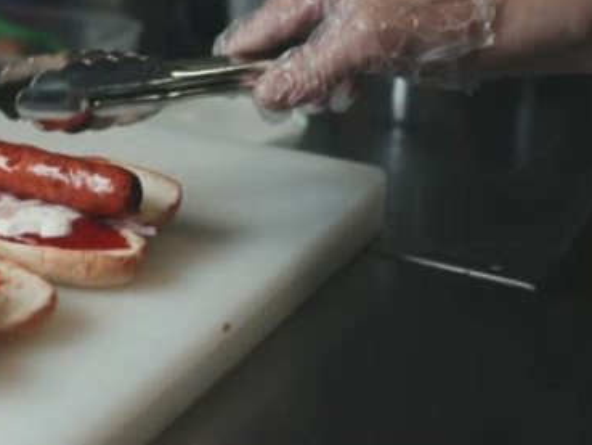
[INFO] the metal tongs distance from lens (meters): 1.001
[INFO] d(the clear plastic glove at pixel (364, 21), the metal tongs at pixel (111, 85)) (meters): 0.127
